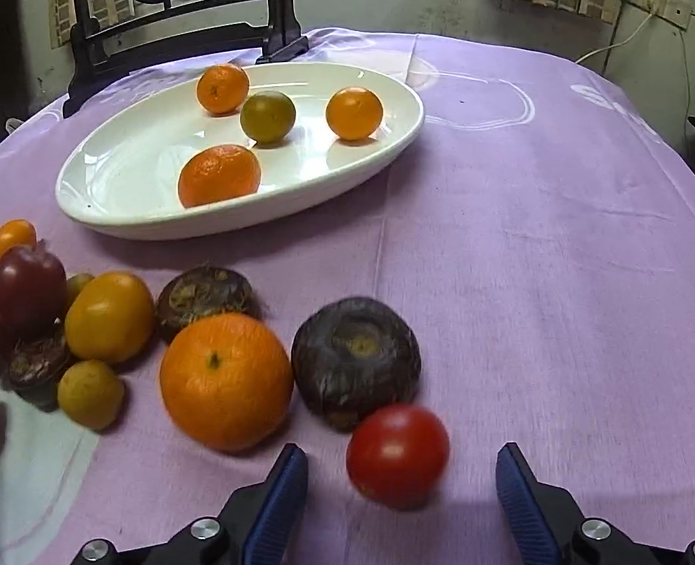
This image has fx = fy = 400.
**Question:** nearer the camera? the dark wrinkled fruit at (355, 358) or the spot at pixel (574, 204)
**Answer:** the dark wrinkled fruit at (355, 358)

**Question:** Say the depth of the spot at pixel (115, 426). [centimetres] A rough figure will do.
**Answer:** 13 cm

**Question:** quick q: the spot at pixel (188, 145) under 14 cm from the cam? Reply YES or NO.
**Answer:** NO

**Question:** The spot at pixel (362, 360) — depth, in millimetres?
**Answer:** 122 mm

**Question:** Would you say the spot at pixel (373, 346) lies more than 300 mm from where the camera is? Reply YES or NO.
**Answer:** NO

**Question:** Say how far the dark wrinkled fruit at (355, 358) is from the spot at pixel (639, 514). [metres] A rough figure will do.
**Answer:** 0.11 m

